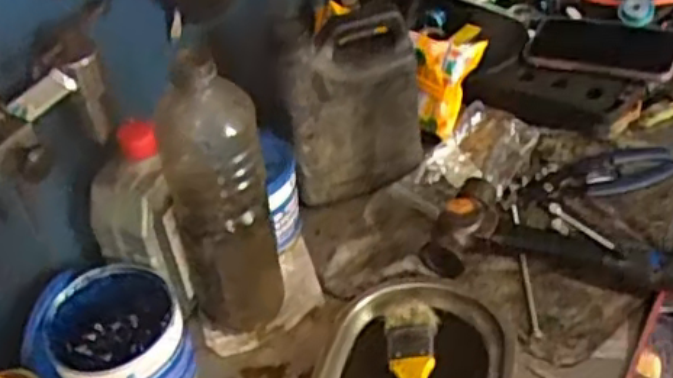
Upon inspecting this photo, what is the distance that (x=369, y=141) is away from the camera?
0.815 meters

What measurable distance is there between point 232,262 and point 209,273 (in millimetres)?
35

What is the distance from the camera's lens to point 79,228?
687mm

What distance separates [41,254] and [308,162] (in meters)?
0.259

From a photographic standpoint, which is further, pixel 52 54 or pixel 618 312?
pixel 618 312

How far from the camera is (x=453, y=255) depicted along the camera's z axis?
0.739 metres

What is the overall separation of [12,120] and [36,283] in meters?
0.172

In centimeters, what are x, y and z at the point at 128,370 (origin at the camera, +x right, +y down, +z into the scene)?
(-15.4, 13.4, 62.6)

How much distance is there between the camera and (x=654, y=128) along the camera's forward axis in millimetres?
862

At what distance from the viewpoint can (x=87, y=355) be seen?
69.7cm

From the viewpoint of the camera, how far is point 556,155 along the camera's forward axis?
84.6cm

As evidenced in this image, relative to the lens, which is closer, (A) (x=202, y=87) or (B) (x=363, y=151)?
(A) (x=202, y=87)

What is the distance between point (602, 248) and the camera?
70.8cm

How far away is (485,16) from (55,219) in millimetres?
505

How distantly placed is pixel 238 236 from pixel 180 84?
14.3cm

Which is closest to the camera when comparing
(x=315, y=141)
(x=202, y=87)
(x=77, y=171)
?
(x=202, y=87)

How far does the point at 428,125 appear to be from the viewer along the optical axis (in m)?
0.885

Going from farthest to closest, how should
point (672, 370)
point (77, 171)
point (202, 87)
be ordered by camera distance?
point (672, 370) > point (77, 171) > point (202, 87)

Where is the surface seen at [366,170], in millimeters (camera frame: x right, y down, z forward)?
(30, -19, 837)

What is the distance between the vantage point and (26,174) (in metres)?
0.551

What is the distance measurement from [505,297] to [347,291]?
0.464ft

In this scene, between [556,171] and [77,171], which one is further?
[556,171]

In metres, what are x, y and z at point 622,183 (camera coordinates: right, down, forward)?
(0.279, -0.006, 0.805)
